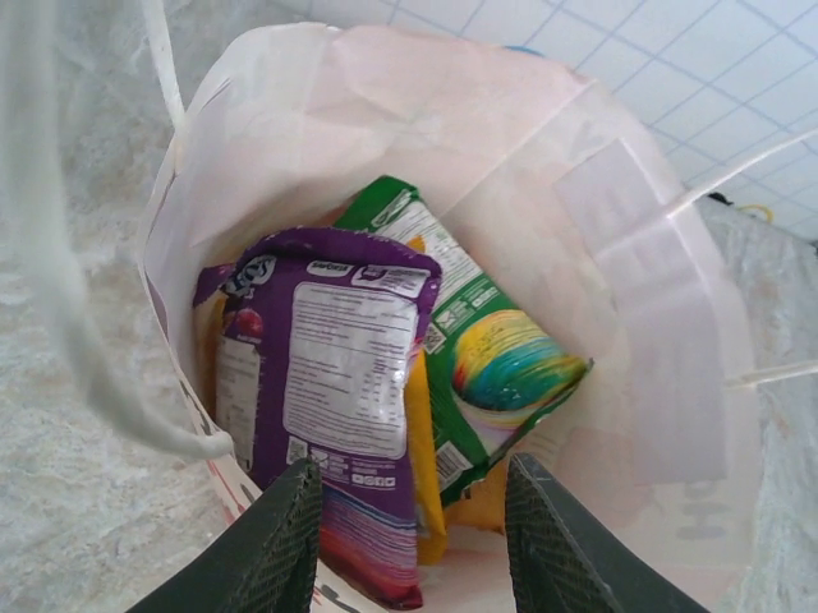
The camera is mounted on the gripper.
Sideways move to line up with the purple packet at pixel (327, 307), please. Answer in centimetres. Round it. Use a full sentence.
Measured left/right from the fingertips, the purple packet at pixel (327, 307) sits 3 cm left.
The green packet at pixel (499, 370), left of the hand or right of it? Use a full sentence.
To bring the tool in line with the green packet at pixel (499, 370), nudge it right.
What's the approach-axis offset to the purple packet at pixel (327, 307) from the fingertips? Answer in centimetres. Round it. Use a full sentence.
Counting only the direction the gripper points, the purple packet at pixel (327, 307) is ahead of the jaw tips by 10 cm.
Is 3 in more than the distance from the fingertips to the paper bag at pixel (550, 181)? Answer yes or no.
No
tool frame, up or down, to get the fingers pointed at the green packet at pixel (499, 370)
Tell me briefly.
Go down.
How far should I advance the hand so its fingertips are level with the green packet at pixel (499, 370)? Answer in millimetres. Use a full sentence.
The axial distance from the jaws to the green packet at pixel (499, 370) is 133 mm.
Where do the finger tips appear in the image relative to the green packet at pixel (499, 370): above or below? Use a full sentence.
In the image, the finger tips are below the green packet at pixel (499, 370).
